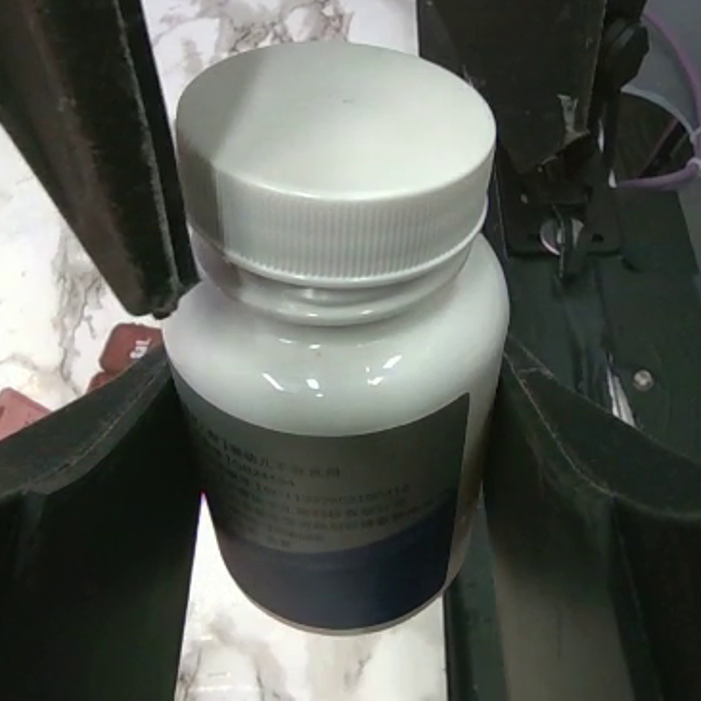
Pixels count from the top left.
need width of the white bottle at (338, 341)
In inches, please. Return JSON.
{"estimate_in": 1.8}
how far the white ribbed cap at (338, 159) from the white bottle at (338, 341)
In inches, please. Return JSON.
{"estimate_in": 0.9}
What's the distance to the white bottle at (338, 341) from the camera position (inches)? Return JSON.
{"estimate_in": 3.6}
